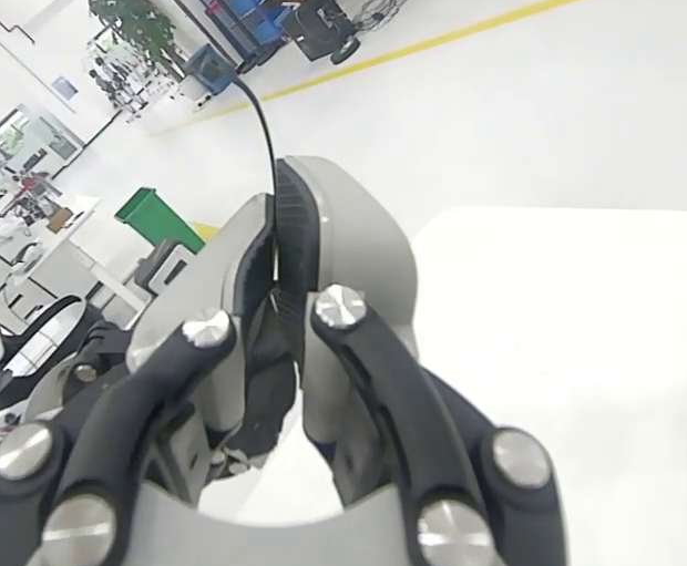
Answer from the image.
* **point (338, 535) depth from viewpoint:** 0.2ft
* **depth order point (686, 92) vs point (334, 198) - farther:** point (686, 92)
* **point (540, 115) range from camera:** 5.6ft
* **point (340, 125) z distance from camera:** 8.8ft
